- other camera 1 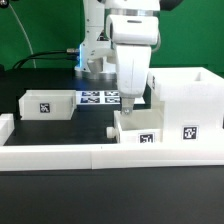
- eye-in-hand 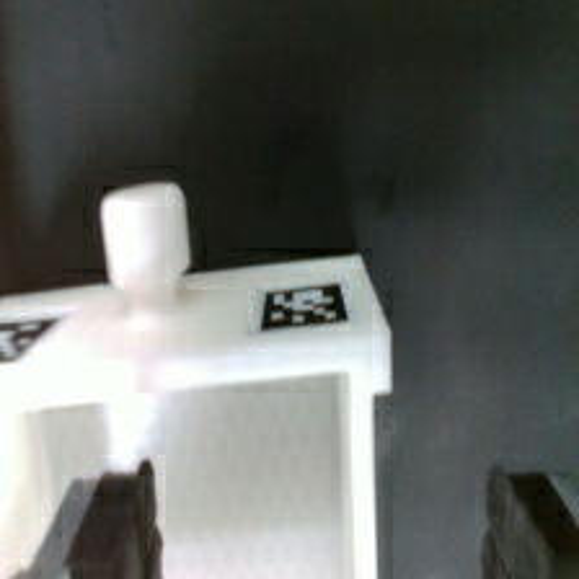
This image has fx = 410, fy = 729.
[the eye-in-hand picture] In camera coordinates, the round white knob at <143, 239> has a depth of 97 millimetres.
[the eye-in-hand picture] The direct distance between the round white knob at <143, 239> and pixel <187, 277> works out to 32 millimetres.
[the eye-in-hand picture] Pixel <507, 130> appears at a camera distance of 121 millimetres.
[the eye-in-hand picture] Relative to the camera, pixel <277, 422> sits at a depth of 138 millimetres.
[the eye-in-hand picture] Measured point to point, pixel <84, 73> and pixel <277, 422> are 85 millimetres apart.
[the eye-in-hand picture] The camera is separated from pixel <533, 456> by 139 millimetres.
